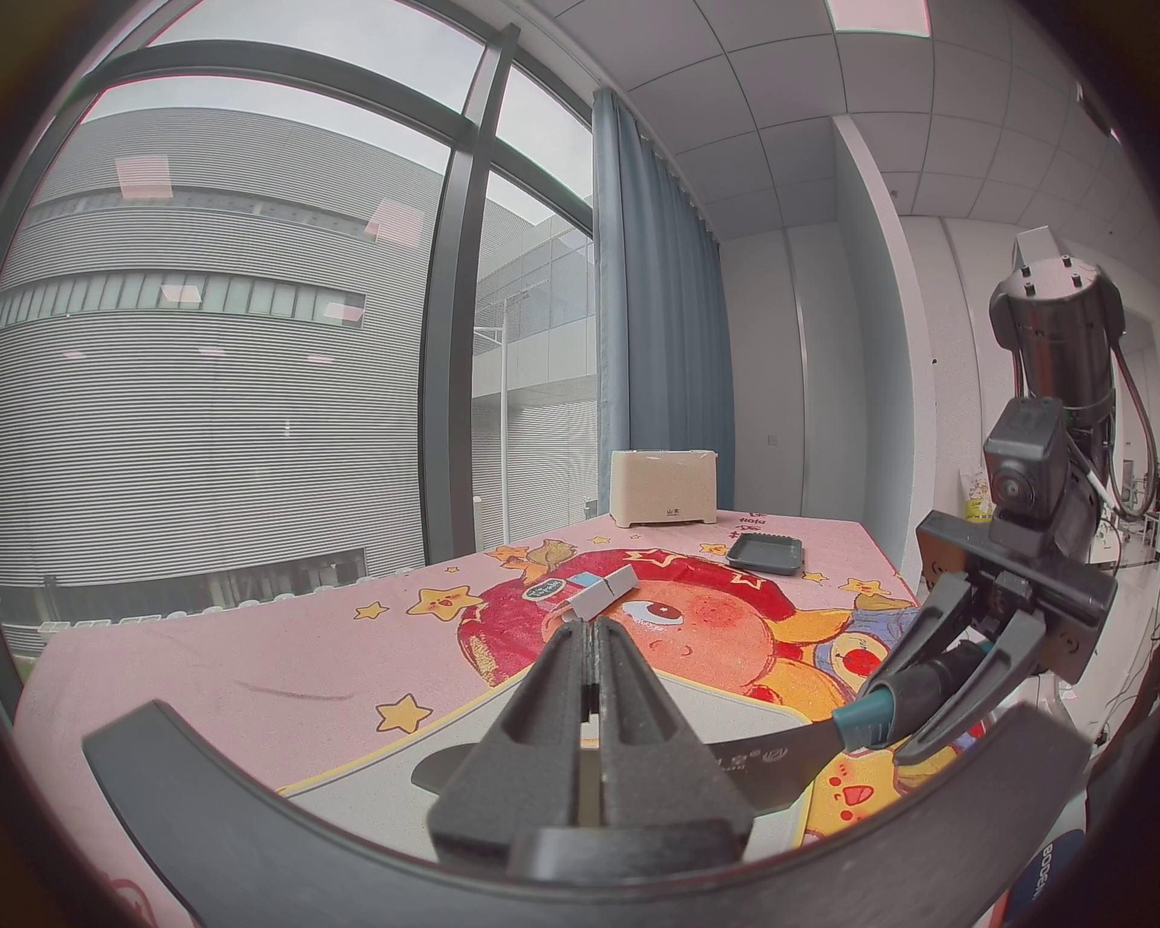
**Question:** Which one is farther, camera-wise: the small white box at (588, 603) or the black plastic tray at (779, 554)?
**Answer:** the black plastic tray

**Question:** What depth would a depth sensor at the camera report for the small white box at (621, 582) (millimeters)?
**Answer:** around 345 millimeters

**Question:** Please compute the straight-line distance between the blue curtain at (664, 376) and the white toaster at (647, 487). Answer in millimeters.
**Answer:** around 662 millimeters

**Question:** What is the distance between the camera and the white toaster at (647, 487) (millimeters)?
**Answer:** around 653 millimeters

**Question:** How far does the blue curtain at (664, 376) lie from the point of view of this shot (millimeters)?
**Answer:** around 1166 millimeters

